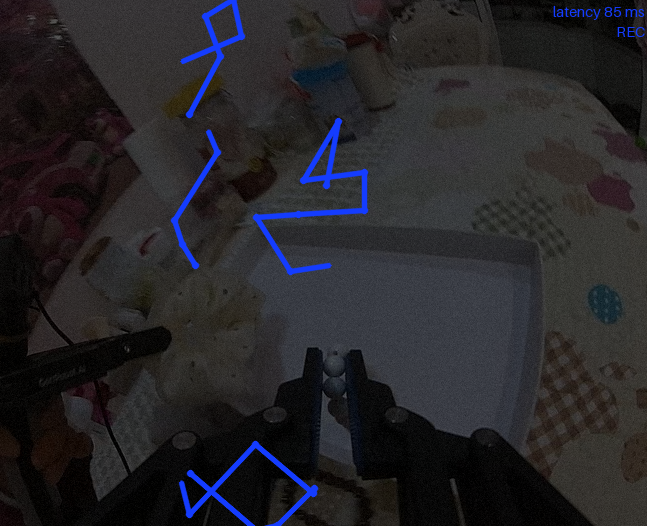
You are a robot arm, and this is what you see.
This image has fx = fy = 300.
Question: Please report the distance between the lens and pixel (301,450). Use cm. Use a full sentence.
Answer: The camera depth at pixel (301,450) is 6 centimetres.

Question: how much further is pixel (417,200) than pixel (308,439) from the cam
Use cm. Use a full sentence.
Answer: From the camera, pixel (417,200) is more distant than pixel (308,439) by 28 centimetres.

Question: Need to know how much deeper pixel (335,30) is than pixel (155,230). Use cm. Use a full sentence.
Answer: Relative to the camera, pixel (335,30) is deeper than pixel (155,230) by 59 centimetres.

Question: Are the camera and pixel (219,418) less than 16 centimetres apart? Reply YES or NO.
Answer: NO

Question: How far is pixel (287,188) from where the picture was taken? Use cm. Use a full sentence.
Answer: Along the camera's viewing axis, pixel (287,188) is 50 centimetres out.

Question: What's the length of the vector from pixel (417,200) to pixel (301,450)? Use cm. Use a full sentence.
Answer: The distance separating pixel (417,200) and pixel (301,450) is roughly 34 centimetres.

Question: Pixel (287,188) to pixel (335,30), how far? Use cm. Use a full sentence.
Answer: Pixel (287,188) and pixel (335,30) sit about 98 centimetres from each other.

